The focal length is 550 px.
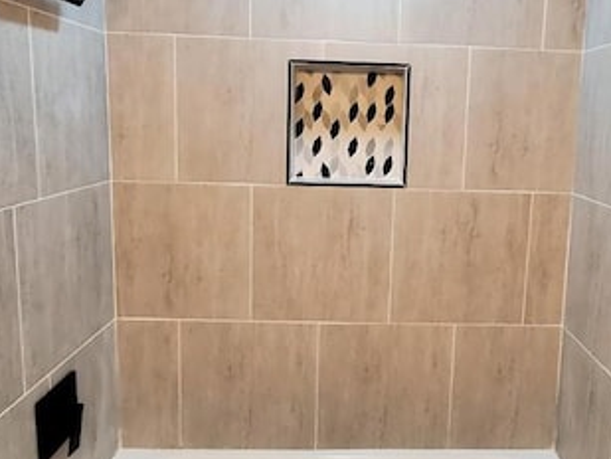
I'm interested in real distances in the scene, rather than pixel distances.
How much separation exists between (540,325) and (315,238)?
723 mm

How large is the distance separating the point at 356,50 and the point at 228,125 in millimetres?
413

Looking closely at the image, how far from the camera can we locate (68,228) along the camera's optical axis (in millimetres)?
1391

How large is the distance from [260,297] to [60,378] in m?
0.53

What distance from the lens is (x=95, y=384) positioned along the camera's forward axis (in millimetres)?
1595

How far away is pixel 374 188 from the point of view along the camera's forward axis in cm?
157

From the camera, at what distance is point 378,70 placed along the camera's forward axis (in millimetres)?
1516

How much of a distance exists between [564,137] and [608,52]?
272 millimetres

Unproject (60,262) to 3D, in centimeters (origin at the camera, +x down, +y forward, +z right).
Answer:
(7, 136, -56)

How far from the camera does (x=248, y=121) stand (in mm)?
1551

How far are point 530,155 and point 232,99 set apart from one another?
33.8 inches

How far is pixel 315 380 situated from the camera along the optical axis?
1.71 m

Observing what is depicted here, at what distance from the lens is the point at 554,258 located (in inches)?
61.7

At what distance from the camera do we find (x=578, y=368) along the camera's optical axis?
1.50 metres

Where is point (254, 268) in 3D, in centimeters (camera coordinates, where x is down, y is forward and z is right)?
(11, 164, -14)

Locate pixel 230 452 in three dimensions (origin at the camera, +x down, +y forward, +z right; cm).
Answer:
(67, 178, -22)

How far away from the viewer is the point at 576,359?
152 centimetres

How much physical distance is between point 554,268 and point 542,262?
0.04 metres
